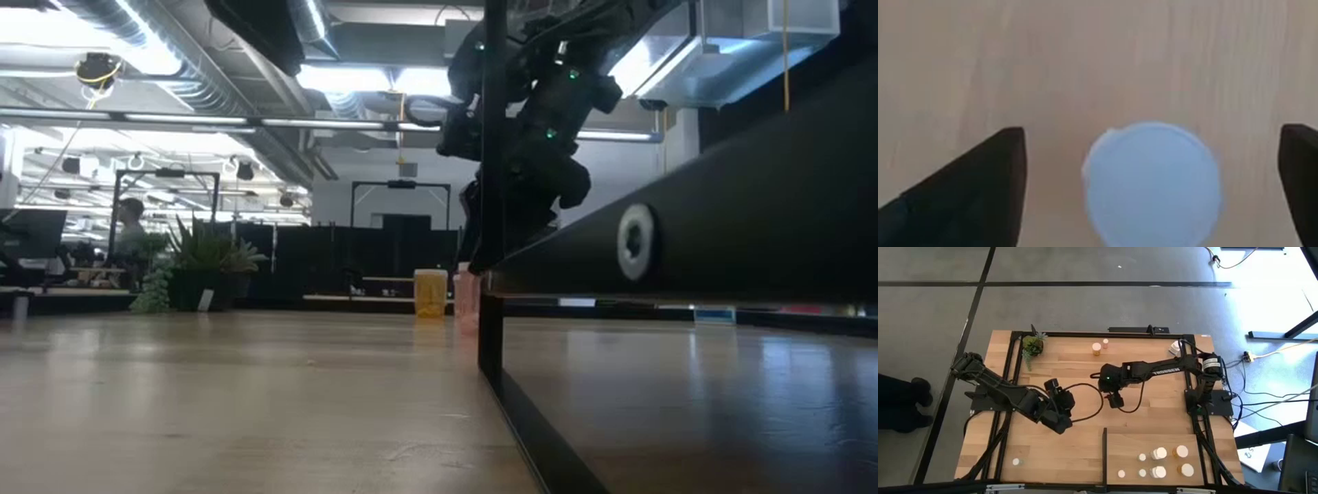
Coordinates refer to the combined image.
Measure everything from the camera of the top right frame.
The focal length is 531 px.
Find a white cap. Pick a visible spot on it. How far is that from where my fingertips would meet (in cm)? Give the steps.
Where the fingertips would meet: pixel (1166, 155), depth: about 10.9 cm
White cap: pixel (1151, 190), depth: about 10.1 cm
Ahead = object depth - fingertip depth = 10.1 - 10.9 = -0.8 cm
Right of the fingertips: about -0.4 cm
Down from the fingertips: about 0.6 cm
Straight-line distance = sqrt(ahead^2 + right^2 + down^2) = sqrt((-0.8)^2 + (-0.4)^2 + 0.6^2) = 1.1 cm
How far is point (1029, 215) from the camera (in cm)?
15.8
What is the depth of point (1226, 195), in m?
0.161
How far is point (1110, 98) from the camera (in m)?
0.164
